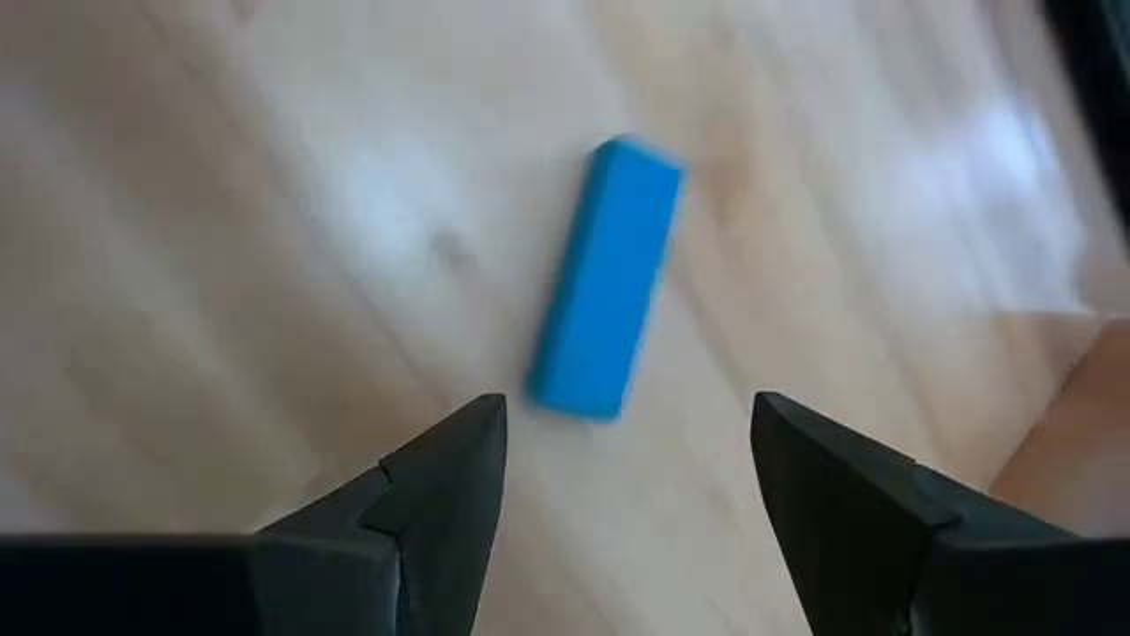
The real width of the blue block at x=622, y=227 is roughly 27 millimeters.
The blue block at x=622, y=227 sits 165 millimeters from the camera.
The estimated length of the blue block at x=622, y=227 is 79 millimeters.
